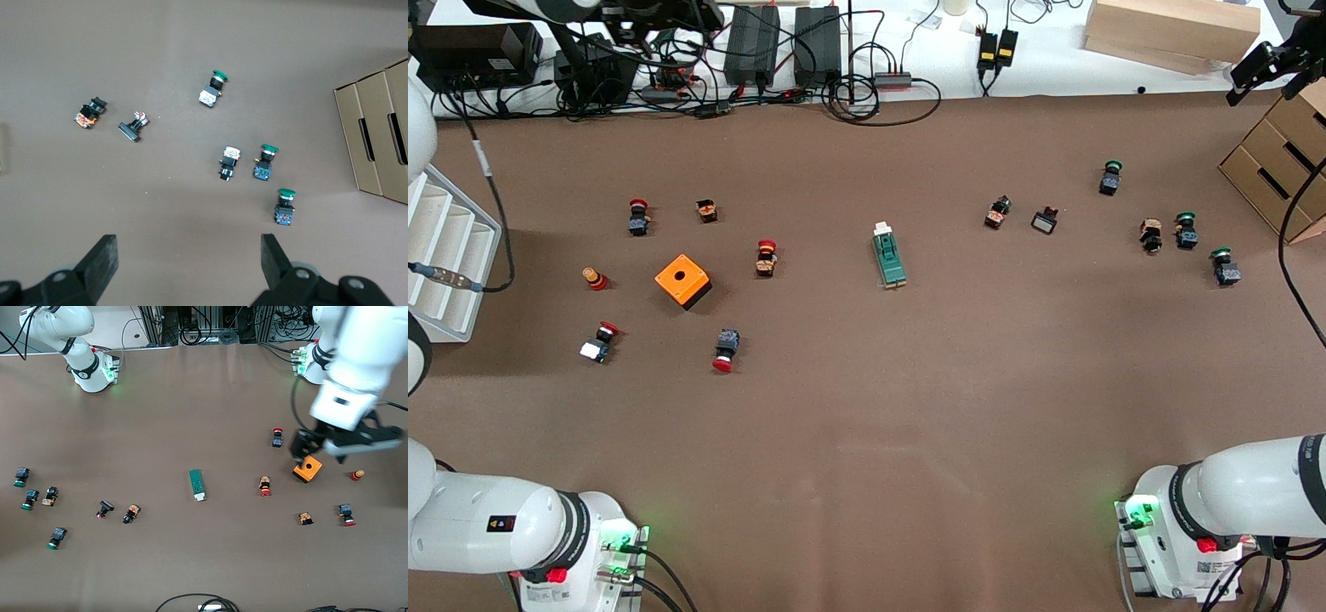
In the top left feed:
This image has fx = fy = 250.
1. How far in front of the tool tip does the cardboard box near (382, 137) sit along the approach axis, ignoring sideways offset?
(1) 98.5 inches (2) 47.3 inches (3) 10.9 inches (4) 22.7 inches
(3)
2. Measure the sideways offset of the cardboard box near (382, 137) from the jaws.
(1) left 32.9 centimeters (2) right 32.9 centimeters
(2)
